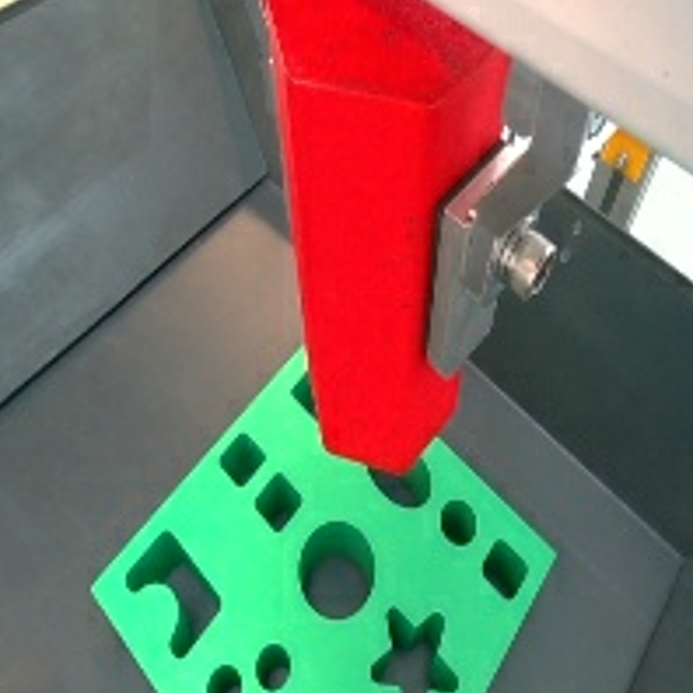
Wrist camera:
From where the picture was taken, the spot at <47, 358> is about 0.500 metres away.
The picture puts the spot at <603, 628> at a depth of 0.406 metres.
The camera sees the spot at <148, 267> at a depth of 0.548 metres.
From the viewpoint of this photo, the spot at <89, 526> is 0.438 metres away.
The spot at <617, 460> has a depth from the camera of 0.439 metres.
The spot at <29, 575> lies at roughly 0.419 metres from the camera.
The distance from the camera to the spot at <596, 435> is 0.443 metres.
